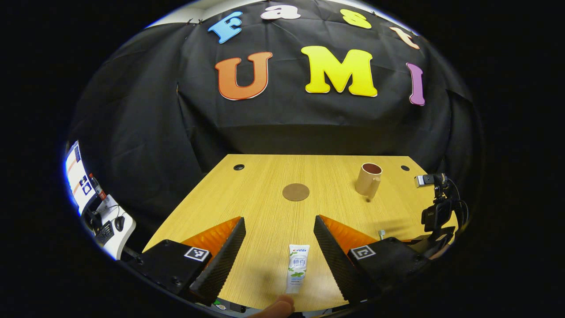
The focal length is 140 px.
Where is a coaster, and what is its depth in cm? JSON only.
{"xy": [295, 192], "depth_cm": 40.8}
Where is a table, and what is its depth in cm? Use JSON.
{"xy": [265, 176], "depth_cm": 49.3}
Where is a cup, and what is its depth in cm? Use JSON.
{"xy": [368, 179], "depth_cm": 32.9}
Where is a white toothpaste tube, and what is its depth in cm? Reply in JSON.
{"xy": [298, 268], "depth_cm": 19.3}
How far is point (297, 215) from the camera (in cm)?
32.8
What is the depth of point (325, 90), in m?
0.490
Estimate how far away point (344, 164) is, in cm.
52.9
